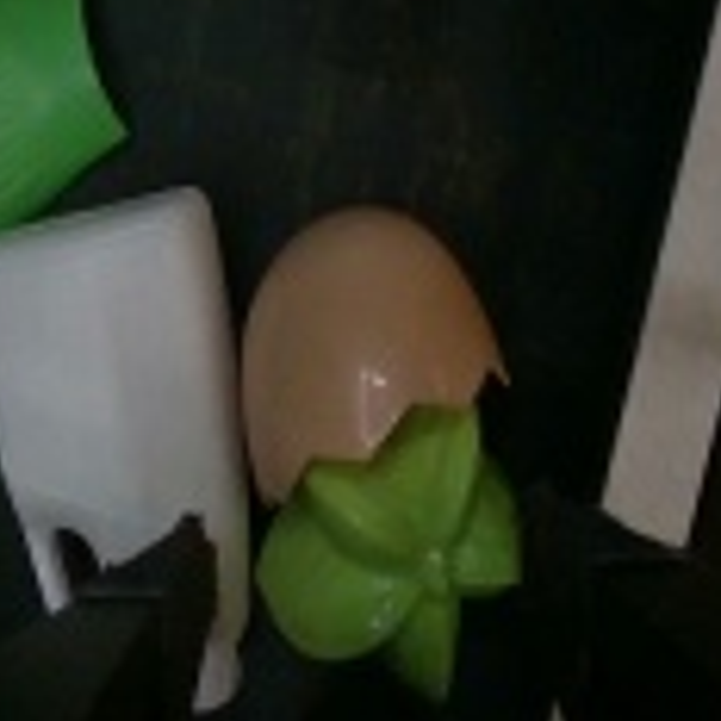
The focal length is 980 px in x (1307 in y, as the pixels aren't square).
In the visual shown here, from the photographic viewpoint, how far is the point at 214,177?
17.4 cm

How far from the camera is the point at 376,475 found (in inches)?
5.72

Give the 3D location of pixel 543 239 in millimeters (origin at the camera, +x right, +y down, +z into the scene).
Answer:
(33, -16, 177)

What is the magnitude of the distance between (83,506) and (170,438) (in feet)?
0.06

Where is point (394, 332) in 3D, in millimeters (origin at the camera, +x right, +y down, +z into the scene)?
(5, -3, 148)

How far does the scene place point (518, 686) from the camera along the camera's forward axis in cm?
18.7

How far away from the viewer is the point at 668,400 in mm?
146

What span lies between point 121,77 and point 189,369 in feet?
0.14

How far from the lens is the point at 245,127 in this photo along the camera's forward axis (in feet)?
0.57

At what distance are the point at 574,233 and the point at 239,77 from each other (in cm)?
6.3

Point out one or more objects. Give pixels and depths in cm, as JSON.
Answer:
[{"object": "eggshell", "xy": [369, 326], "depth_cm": 14.8}, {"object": "starfruit", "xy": [394, 550], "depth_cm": 14.6}]

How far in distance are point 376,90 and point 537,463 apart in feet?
0.19

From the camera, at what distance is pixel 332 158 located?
174mm

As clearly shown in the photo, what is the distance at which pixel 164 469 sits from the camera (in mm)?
157

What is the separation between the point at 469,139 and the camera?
175 mm
